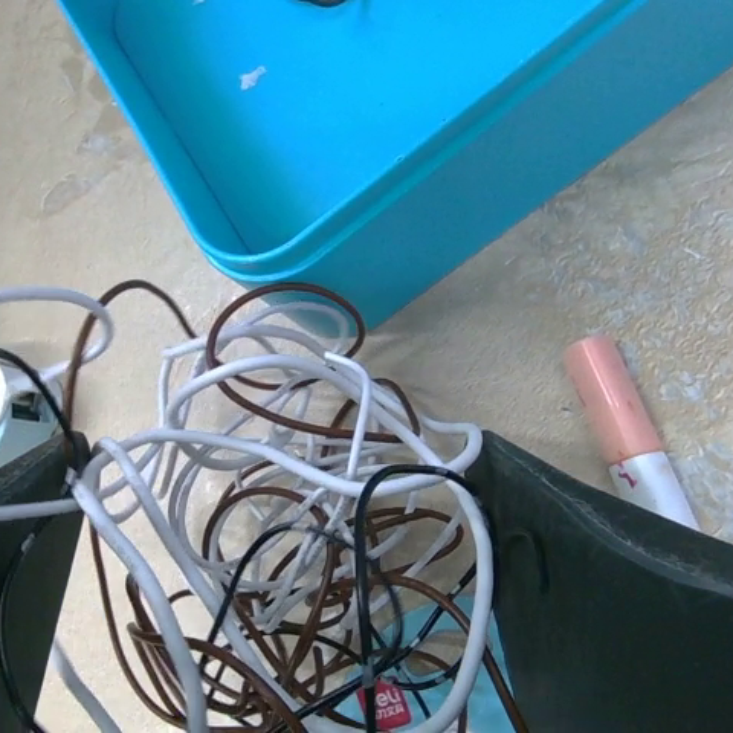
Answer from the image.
Left of the end effector or right of it, where's the teal box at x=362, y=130? Use a full sentence.
In the photo, the teal box is found to the right of the gripper.
Distance the end effector must still advance to draw even with the teal box? Use a full sentence.
Ignoring sideways offset, the teal box is ahead of the fingertips along the gripper's axis by 4.3 in.
